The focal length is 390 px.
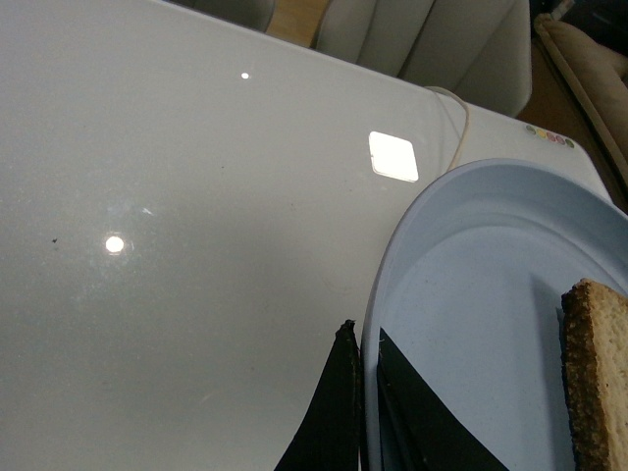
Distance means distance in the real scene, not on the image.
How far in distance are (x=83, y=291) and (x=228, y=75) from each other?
1.110 feet

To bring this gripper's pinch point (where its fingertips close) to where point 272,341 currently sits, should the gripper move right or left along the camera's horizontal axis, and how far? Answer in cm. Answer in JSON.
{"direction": "left", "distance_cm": 4.7}

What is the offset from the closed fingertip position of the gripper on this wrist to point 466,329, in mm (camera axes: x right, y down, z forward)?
(41, 8, 27)

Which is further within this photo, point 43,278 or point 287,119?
point 287,119

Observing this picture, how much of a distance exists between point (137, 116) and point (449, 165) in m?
0.439

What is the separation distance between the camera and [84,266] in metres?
0.326

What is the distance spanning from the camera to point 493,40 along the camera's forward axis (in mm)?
777

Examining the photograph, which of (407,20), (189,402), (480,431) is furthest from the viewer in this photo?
(407,20)

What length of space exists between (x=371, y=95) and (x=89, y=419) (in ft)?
1.808

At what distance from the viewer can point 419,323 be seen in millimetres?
121

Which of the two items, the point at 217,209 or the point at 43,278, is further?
the point at 217,209

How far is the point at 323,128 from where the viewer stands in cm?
53.3

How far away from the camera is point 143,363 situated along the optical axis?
0.307 m

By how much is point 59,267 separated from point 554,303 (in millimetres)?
346

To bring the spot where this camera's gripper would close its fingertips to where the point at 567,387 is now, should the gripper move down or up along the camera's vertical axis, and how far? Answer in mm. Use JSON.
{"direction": "down", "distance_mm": 29}

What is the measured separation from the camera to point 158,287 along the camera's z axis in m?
0.340

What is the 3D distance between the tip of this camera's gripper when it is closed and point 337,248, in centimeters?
33.8

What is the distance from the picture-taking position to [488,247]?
152 mm

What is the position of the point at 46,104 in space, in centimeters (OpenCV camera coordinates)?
(-27.1, -13.8, 39.2)

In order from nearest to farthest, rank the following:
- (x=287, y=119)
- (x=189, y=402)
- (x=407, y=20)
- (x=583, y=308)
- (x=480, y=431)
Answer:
(x=480, y=431) → (x=583, y=308) → (x=189, y=402) → (x=287, y=119) → (x=407, y=20)

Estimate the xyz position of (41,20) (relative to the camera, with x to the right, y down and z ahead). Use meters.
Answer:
(-0.312, -0.252, 0.444)

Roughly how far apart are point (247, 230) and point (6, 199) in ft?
0.684

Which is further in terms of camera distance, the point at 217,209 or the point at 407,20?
the point at 407,20

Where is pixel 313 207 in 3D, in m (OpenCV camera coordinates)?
(-0.001, -0.039, 0.455)

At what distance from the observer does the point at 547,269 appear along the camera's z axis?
164 millimetres

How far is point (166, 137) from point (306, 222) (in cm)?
17.9

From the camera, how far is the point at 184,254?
364mm
